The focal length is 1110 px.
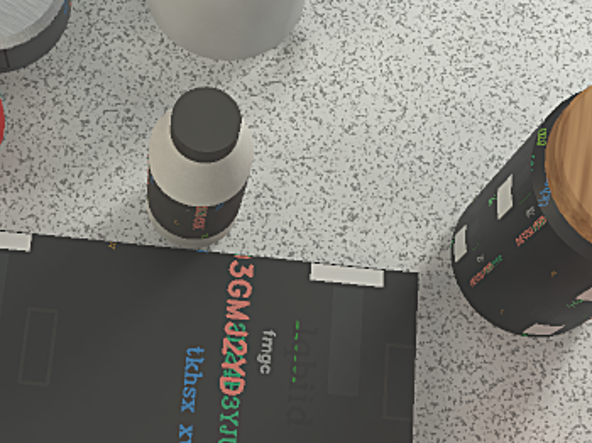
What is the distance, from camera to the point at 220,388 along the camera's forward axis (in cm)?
53.6

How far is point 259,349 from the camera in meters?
0.545

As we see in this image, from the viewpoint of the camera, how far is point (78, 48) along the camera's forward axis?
59.3 centimetres

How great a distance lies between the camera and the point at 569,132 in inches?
17.78

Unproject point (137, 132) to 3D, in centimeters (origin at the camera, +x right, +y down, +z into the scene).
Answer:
(-8.3, -4.7, 58.2)

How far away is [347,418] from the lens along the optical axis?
541mm

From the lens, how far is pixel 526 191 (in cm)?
47.1

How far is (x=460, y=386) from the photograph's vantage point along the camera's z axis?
22.20 inches

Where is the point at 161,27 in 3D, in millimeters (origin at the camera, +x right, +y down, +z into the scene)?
(-73, -104, 601)

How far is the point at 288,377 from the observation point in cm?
54.3

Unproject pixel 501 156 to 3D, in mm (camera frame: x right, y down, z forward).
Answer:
(110, -35, 607)

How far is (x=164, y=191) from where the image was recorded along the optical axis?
0.504 metres
